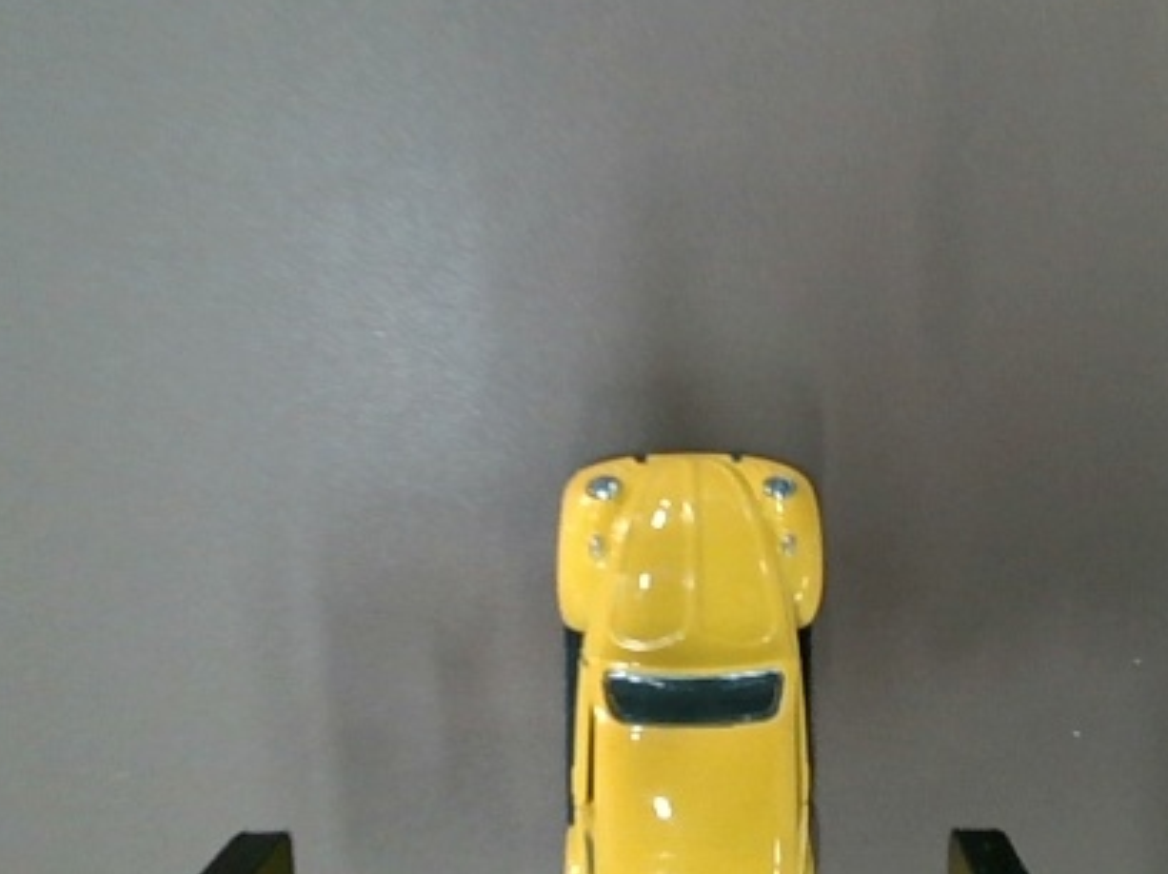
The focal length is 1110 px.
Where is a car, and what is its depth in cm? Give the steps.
Position in the image: (689, 549)
Edges: (566, 744), (809, 744)
Span in the image = 809 - 566 = 243 px
True span ≈ 4.2 cm
Depth = focal length × true span / span in the image = 1110 × 4.2 / 243 = 19.2 cm
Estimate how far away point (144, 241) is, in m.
0.20
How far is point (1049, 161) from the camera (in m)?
0.21
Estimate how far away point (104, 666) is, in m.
0.21
